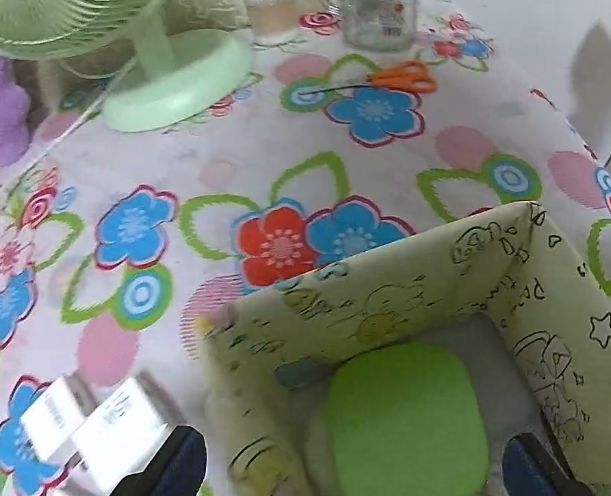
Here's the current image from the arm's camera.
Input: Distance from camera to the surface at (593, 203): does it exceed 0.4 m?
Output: No
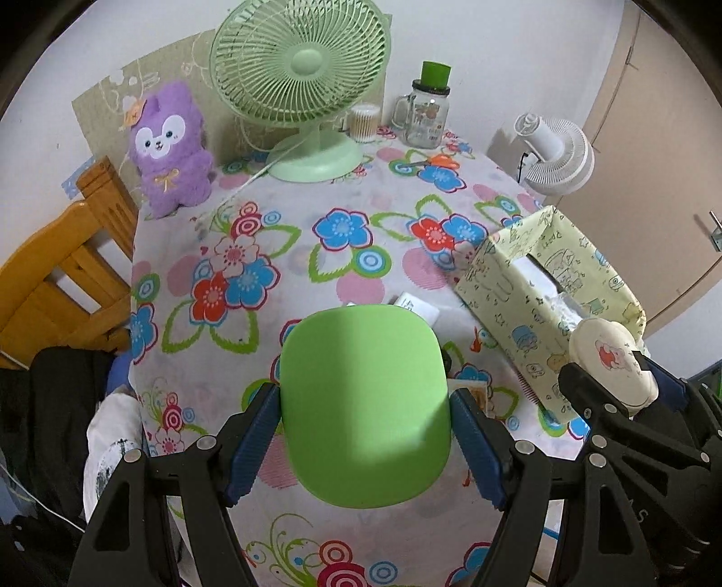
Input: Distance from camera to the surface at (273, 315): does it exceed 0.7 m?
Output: No
